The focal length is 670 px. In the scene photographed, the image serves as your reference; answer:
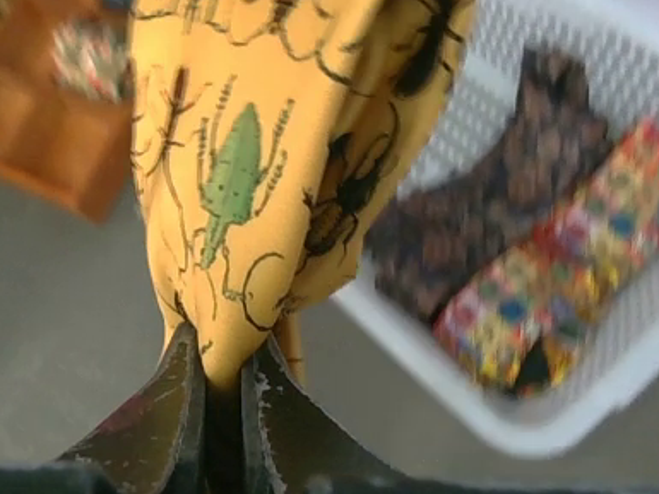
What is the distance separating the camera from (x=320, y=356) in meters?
0.508

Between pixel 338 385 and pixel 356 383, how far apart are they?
0.014m

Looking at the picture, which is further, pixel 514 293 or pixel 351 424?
pixel 351 424

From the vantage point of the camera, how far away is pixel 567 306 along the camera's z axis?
448 millimetres

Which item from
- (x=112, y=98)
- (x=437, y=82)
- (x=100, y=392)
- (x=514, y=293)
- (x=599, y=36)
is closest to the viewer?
(x=437, y=82)

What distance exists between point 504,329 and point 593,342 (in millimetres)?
54

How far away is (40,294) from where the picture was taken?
1.805 ft

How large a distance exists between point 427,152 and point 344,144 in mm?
454

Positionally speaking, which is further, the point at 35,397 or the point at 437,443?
the point at 35,397

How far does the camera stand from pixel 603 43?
0.483 meters

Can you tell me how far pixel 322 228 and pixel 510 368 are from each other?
34.9cm

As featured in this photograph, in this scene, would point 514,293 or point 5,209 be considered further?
point 5,209

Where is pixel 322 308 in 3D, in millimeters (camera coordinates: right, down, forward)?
(-6, 47, 521)

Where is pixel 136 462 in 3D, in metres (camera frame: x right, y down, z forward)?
(-0.022, 0.025, 0.074)

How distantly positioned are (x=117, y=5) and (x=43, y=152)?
0.149 m

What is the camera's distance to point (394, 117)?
113mm

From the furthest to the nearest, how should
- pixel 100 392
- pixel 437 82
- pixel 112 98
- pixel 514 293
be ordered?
pixel 112 98, pixel 100 392, pixel 514 293, pixel 437 82

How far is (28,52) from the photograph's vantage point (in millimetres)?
629

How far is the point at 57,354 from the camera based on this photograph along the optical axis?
20.85 inches

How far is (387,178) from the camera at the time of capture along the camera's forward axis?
4.65 inches

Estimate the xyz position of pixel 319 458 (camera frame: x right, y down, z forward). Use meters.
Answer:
(-0.001, 0.025, 0.078)

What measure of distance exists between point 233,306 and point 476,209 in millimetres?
414

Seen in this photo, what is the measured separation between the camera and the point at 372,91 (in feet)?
0.354
